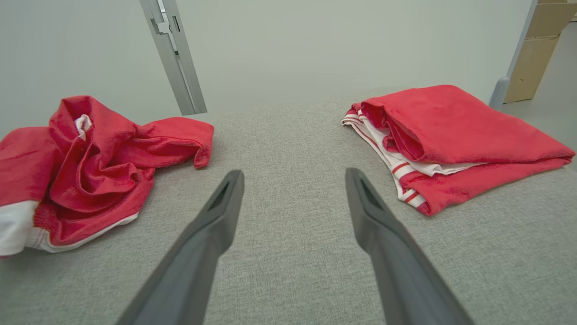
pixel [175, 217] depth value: 23.7 cm
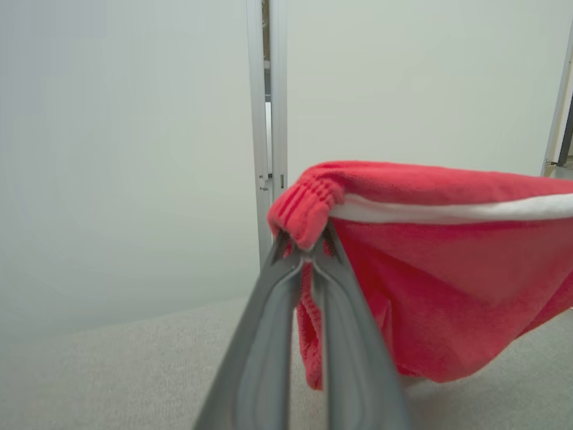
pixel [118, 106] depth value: 56.4 cm
